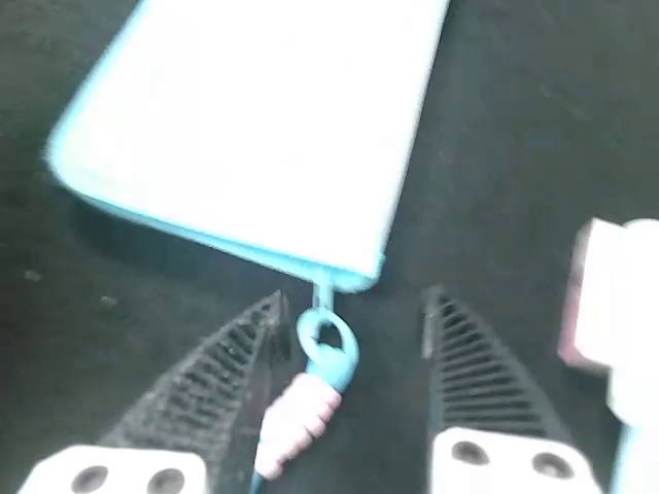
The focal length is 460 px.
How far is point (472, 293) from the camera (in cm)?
18.5
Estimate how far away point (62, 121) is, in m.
0.185
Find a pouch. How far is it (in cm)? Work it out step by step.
Pixel: (257, 125)
Opposite edges: (93, 69), (410, 149)
Span in pixels = sqrt((410 - 93)^2 + (149 - 69)^2) = 327 px
True span: about 13.9 cm
Depth = focal length * true span / span in pixels = 460 * 13.9 / 327 = 19.6 cm
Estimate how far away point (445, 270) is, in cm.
18.8
